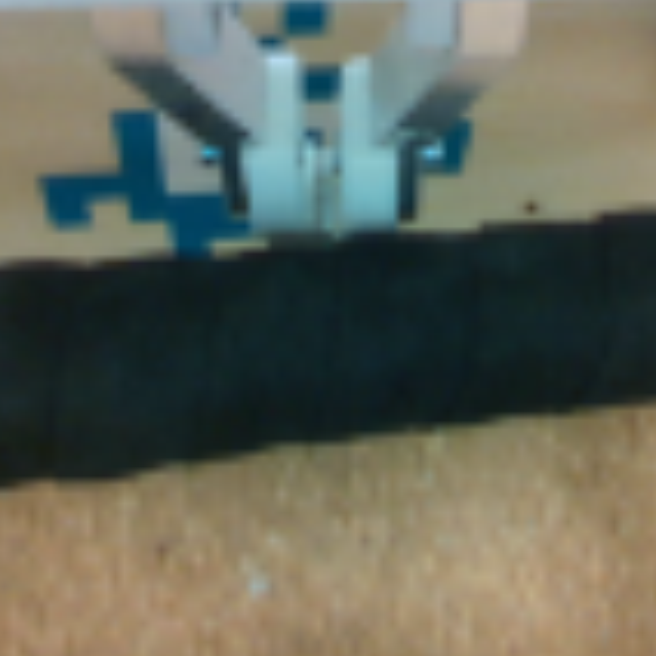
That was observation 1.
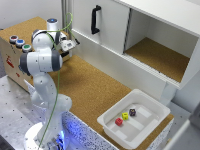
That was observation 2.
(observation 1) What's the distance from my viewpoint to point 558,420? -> About 29.6 centimeters.
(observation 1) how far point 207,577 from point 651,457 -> About 13.6 centimeters.
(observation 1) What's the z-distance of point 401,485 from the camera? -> About 28.6 centimeters.
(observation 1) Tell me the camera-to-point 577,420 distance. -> About 29.7 centimeters.
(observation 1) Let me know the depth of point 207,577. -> About 27.4 centimeters.
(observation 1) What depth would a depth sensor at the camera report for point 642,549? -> About 28.4 centimeters.
